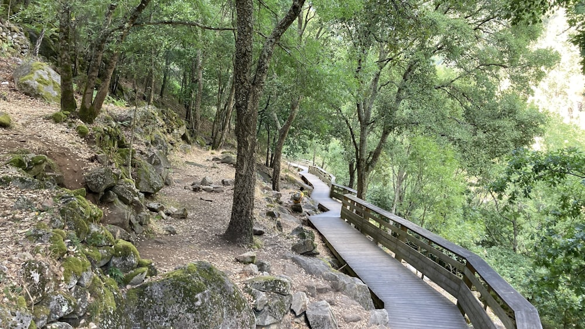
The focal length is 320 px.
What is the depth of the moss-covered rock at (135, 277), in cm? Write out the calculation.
Opposite edges: (123, 282), (147, 270)
True size ≈ 28.3 cm
Size in pixels = √((147 − 123)² + (282 − 270)²) = 27 px
Distance = focal length × true size / size in pixels = 320 × 28.3 / 27 = 335.4 cm
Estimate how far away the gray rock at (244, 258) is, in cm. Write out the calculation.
Opposite edges: (235, 260), (256, 254)
True size ≈ 35.4 cm
Size in pixels = √((256 − 235)² + (260 − 254)²) = 22 px
Distance = focal length × true size / size in pixels = 320 × 35.4 / 22 = 514.9 cm
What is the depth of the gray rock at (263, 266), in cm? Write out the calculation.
Opposite edges: (254, 264), (270, 264)
True size ≈ 24.7 cm
Size in pixels = 270 − 254 = 16 px
Distance = focal length × true size / size in pixels = 320 × 24.7 / 16 = 494.0 cm
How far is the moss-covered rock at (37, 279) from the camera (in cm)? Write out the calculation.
Opposite edges: (35, 259), (35, 303)
True size ≈ 32.6 cm
Size in pixels = 303 − 259 = 44 px
Distance = focal length × true size / size in pixels = 320 × 32.6 / 44 = 237.1 cm
